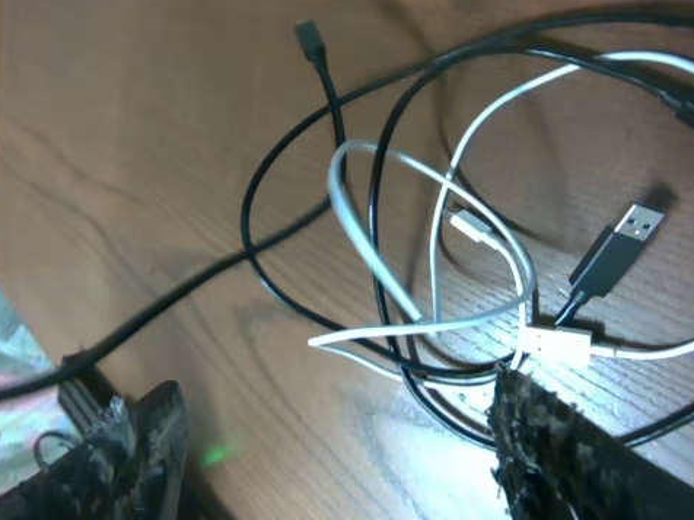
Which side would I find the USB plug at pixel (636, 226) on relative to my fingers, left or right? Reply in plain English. The lateral correction needed for the USB plug at pixel (636, 226) is to the right.
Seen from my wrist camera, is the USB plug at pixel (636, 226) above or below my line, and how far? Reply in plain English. In tool coordinates, the vertical delta from the gripper's pointing axis to the USB plug at pixel (636, 226) is 0.006 m up.
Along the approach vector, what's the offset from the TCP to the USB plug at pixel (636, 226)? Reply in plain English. The forward offset of the USB plug at pixel (636, 226) from the gripper's fingertips along the gripper's pointing direction is 0.098 m.
